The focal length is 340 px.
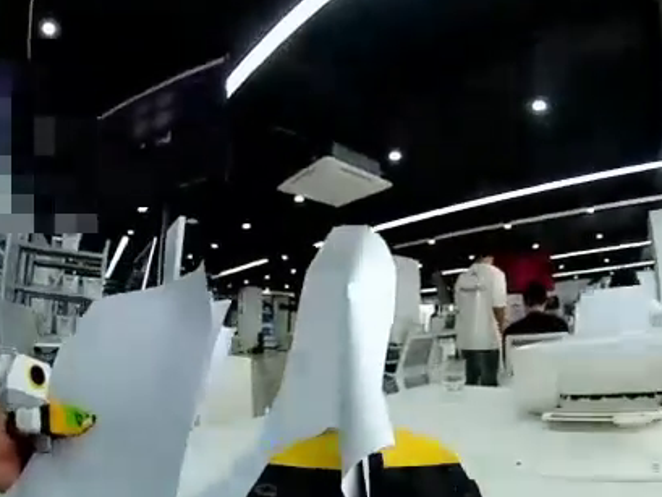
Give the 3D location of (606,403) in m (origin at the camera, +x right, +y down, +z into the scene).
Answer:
(0.532, 0.294, 0.450)

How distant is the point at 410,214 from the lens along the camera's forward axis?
4684 mm

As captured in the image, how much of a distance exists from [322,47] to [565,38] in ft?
6.006

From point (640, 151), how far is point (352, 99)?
3.284 m

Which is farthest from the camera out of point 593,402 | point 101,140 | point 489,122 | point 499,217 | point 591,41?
point 499,217

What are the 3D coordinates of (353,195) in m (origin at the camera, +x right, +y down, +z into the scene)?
(0.248, -0.601, 3.799)

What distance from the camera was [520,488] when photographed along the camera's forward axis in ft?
0.877

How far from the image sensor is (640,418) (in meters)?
0.330

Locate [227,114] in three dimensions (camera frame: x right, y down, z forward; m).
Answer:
(-0.253, -0.325, 0.754)

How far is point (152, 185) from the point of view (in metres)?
0.794

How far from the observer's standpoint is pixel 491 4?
1.660 meters

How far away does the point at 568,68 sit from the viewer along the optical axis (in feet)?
6.496

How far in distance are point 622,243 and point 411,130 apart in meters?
4.520

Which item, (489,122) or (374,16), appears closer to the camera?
(374,16)

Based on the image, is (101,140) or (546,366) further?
(101,140)

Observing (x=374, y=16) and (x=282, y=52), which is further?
(x=282, y=52)

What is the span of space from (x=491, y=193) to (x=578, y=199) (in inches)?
60.88

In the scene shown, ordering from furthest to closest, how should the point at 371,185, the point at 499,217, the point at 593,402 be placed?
the point at 499,217 > the point at 371,185 > the point at 593,402

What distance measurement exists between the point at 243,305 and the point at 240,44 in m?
3.979

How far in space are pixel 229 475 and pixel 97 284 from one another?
4.695 m

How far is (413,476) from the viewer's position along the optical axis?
0.241 ft

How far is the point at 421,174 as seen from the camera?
152.82 inches

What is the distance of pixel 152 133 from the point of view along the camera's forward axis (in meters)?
0.795
